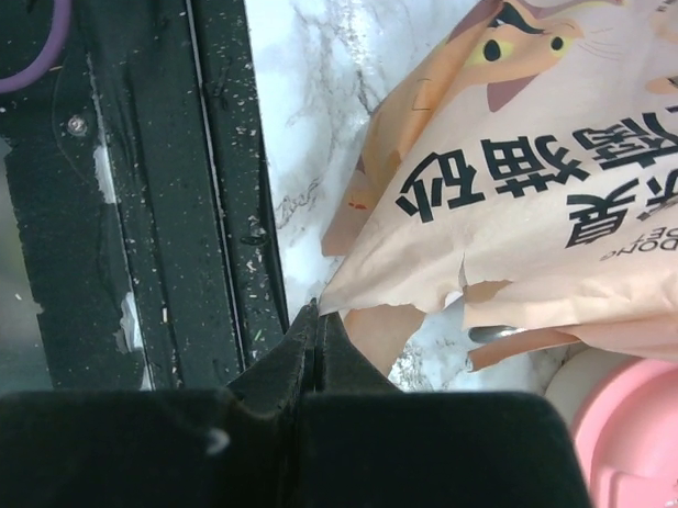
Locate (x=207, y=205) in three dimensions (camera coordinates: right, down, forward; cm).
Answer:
(-8.6, -3.1, 28.1)

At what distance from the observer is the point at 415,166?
14.9 cm

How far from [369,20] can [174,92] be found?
5.22 inches

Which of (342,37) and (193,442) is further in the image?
(342,37)

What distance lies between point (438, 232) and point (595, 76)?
9.2 cm

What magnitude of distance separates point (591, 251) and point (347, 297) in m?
0.092

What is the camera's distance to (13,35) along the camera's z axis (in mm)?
257

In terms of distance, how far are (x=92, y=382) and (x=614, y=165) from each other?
1.021 feet

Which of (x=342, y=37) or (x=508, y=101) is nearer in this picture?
(x=508, y=101)

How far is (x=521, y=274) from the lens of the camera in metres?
0.155

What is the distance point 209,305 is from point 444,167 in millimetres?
197

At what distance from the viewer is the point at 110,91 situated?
0.872ft

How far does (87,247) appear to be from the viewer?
0.895ft

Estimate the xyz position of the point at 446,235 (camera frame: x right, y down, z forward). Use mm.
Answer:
(34, -6, 137)

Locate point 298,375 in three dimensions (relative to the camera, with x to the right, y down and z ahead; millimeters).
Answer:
(-8, 25, 87)

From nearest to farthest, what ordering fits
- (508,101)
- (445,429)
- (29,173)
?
(445,429)
(508,101)
(29,173)

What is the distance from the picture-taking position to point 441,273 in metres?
0.137

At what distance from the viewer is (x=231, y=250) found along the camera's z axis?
28.7 centimetres

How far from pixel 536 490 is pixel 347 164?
26.5cm

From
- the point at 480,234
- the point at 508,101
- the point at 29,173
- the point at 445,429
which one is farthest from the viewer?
the point at 29,173

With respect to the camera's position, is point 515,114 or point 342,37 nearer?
point 515,114

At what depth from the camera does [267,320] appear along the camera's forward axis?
0.295 metres

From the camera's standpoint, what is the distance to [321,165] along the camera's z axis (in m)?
0.282
